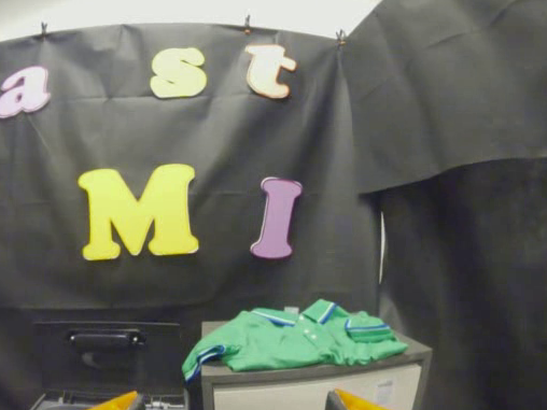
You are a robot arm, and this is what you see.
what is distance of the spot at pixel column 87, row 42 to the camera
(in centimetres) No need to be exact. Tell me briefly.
The spot at pixel column 87, row 42 sits 108 cm from the camera.

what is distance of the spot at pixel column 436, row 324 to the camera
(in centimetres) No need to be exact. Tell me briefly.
The spot at pixel column 436, row 324 sits 91 cm from the camera.

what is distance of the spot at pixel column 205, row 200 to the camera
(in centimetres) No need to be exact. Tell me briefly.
The spot at pixel column 205, row 200 sits 113 cm from the camera.

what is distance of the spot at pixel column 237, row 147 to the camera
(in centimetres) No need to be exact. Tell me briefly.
The spot at pixel column 237, row 147 sits 118 cm from the camera.

